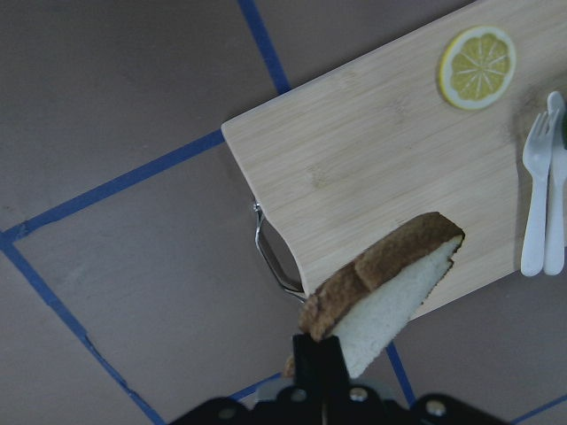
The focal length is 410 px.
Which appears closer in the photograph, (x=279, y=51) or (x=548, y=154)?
(x=279, y=51)

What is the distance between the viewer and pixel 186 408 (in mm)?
402

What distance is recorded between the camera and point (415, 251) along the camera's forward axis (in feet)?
0.56

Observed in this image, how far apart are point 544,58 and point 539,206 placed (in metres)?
0.12

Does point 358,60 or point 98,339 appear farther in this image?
point 98,339

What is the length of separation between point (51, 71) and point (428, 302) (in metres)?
0.36

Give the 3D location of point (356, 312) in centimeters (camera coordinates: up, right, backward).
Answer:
(-4.2, 2.7, -16.5)

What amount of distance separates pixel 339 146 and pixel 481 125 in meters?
0.12

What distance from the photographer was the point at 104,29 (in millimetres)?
263

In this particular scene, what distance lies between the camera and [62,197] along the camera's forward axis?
29.9 cm

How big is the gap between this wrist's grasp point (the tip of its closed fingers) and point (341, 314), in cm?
2.1

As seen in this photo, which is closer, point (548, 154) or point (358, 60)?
point (358, 60)

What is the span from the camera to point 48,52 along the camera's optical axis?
0.26m

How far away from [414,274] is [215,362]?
0.27m

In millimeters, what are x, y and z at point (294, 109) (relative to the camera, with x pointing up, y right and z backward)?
(72, 4, -295)

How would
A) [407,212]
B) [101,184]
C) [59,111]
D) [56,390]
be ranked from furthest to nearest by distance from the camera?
1. [56,390]
2. [407,212]
3. [101,184]
4. [59,111]

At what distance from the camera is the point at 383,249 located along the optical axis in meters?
0.18

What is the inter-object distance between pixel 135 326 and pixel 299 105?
23.3 cm

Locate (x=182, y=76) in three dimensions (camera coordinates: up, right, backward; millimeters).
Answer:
(92, -74, -283)

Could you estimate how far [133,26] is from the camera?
26.5 centimetres

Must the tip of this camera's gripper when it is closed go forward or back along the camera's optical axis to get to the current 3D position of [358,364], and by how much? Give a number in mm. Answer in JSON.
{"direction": "forward", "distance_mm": 19}

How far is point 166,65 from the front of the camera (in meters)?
0.28

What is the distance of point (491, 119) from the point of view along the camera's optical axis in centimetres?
32.4

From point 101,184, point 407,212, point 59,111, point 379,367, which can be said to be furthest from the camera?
point 379,367

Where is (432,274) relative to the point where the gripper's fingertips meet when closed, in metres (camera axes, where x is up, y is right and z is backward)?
(0.032, 0.052, -0.019)

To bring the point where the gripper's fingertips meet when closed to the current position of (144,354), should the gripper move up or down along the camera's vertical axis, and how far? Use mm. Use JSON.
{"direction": "down", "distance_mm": 70}

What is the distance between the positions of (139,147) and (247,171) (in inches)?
3.13
